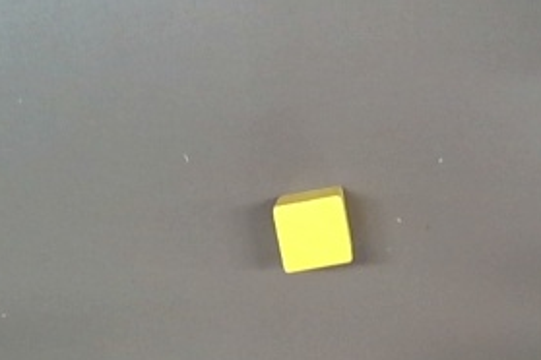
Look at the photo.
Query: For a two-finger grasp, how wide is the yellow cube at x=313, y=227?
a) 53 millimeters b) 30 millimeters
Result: a
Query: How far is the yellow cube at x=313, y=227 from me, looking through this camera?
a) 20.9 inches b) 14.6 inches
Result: a
